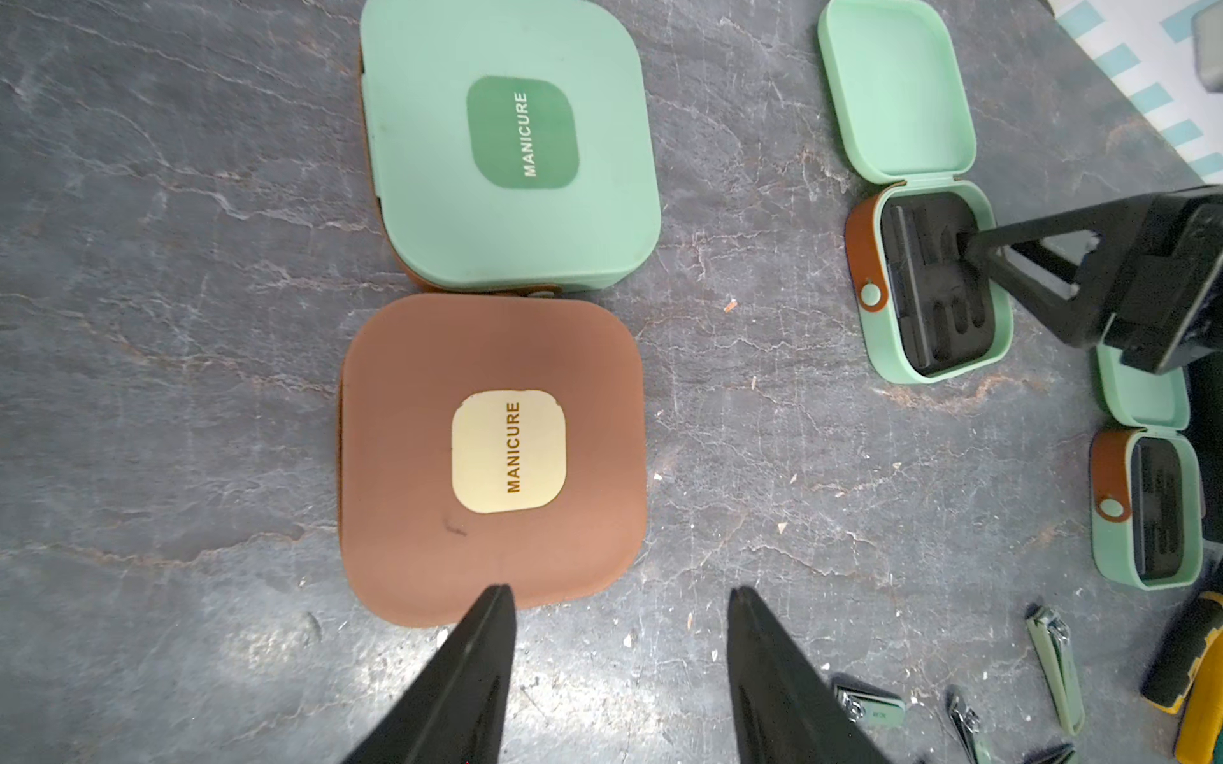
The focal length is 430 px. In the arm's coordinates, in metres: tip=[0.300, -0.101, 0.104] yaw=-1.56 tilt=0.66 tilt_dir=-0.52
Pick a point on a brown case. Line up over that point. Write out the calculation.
Brown case: at (493, 456)
Where the gripper would land: (551, 535)
Error right in the picture ≈ -0.021 m
Error up in the picture ≈ 0.027 m
Picture right, in the arm's axes = (cos(yaw), sin(yaw)) = (cos(-1.56), sin(-1.56)) = (0.011, -1.000)
Picture up, in the arm's axes = (-sin(yaw), cos(yaw)) = (1.000, 0.011)
Move = error right × picture right + error up × picture up = -0.021 × (0.011, -1.000) + 0.027 × (1.000, 0.011) = (0.027, 0.021) m
Target = tip + move = (0.300, -0.101) + (0.027, 0.021) = (0.327, -0.080) m
Length of the move = √(0.027² + 0.021²) = 0.034 m
Lined up to begin with (within 0.02 m)? 0.034 ≥ 0.02, so no
